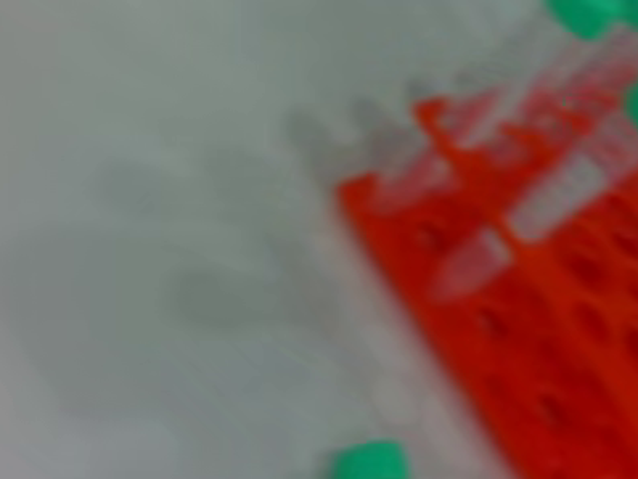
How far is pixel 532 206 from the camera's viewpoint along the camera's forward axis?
287 mm

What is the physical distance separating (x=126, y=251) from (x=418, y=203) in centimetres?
11.3

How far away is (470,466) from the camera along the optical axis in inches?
12.10

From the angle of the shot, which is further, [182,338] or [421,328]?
[421,328]

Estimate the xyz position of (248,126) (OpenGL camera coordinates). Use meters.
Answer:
(-0.024, 0.039, -0.332)

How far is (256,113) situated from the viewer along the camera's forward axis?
0.338 meters

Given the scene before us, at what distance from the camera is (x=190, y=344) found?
0.272 m

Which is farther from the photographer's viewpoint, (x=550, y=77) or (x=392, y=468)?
(x=550, y=77)

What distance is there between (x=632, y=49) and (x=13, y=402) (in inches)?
8.56

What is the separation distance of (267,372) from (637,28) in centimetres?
15.0

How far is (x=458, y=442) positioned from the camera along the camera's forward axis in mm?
310

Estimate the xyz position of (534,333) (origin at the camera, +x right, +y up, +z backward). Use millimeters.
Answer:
(74, -32, -335)

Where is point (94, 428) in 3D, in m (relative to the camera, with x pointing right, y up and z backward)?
(-0.055, -0.046, -0.244)

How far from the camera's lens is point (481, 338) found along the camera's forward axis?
1.076ft

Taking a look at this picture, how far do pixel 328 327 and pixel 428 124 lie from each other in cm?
7.0

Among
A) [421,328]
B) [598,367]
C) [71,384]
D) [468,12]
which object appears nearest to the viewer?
[71,384]

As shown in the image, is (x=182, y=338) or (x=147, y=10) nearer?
(x=182, y=338)

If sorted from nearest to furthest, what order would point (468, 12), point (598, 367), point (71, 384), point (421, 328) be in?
1. point (71, 384)
2. point (598, 367)
3. point (421, 328)
4. point (468, 12)

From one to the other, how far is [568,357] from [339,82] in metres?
0.133

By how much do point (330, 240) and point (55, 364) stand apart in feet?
0.356

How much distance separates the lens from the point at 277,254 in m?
0.308

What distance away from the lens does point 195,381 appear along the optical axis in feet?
0.875

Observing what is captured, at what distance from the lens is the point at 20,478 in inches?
8.98
